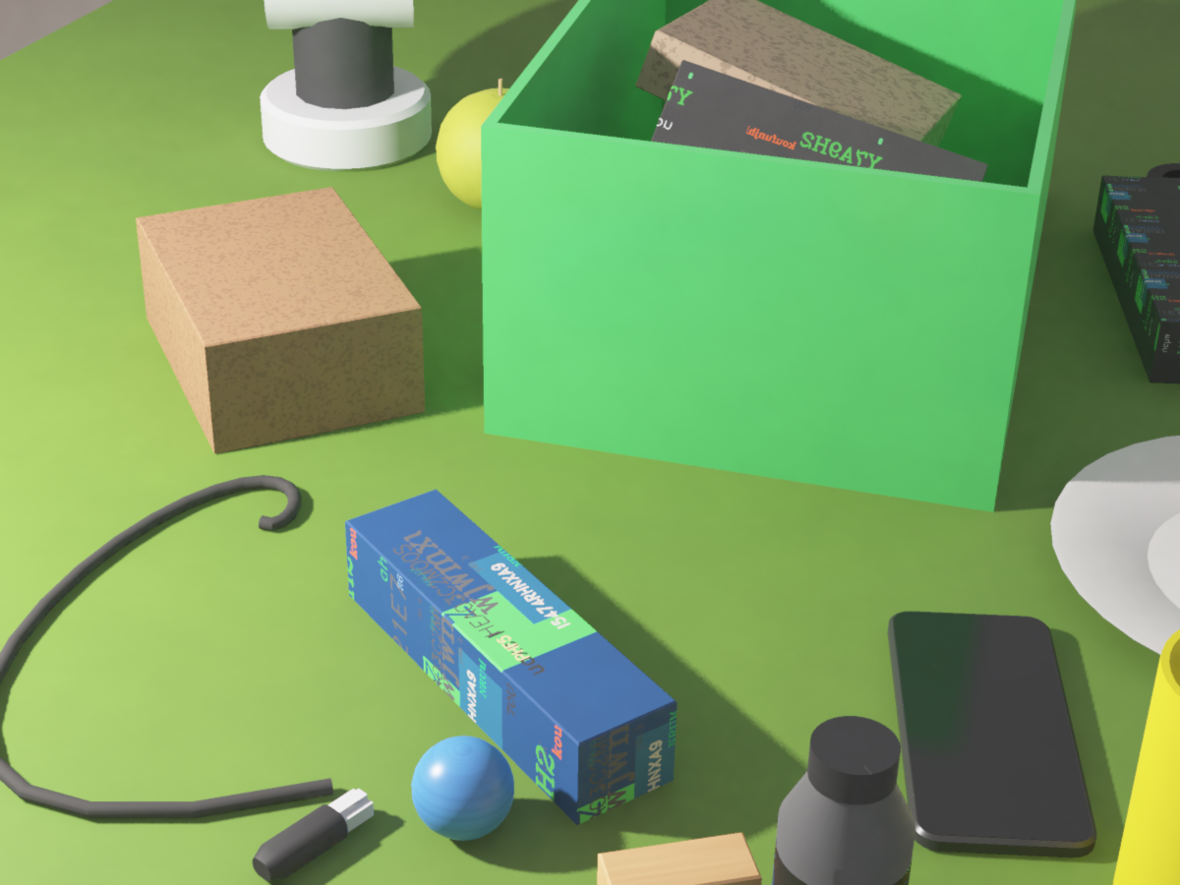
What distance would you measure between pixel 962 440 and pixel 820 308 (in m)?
0.10

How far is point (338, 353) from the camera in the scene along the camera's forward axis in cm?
102.9

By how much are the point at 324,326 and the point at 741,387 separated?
209 millimetres

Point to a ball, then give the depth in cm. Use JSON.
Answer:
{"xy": [463, 788], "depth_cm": 77.4}

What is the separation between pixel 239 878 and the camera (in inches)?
30.61

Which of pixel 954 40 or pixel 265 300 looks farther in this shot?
pixel 954 40

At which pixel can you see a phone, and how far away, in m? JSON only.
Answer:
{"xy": [987, 737], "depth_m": 0.843}

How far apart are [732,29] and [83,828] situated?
23.31 inches

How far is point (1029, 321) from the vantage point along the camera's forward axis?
1165 mm

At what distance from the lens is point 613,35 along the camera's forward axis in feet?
3.85

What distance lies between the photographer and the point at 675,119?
1.03 m

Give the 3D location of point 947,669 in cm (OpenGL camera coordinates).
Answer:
(15.4, -9.8, -88.0)

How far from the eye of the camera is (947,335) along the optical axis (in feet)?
3.13

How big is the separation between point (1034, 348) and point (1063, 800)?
385 millimetres

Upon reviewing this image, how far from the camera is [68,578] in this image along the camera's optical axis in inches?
36.52

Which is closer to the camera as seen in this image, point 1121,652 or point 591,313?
point 1121,652

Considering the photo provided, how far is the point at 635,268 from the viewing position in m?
0.98

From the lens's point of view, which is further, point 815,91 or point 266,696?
point 815,91

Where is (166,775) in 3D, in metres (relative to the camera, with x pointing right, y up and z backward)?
(-0.171, -0.135, -0.826)
